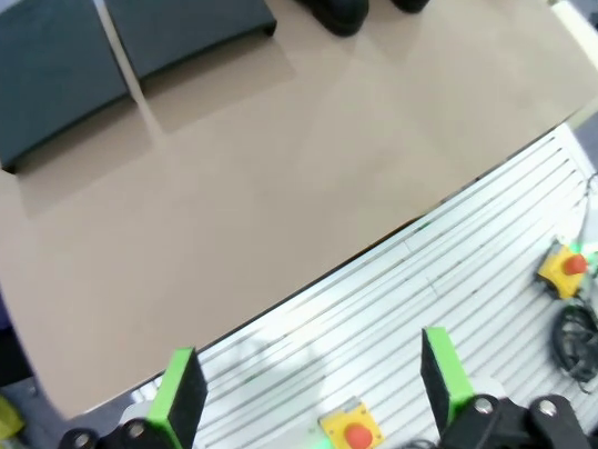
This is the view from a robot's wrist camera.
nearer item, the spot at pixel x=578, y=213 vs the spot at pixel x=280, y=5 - the spot at pixel x=280, y=5
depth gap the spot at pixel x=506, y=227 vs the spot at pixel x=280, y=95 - 13.6cm
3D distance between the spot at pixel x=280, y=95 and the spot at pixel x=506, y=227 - 49.2cm
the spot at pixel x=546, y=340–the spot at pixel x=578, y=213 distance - 29.2cm
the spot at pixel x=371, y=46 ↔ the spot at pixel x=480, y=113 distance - 21.4cm
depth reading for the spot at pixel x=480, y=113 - 60.6cm
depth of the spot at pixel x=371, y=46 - 61.4cm
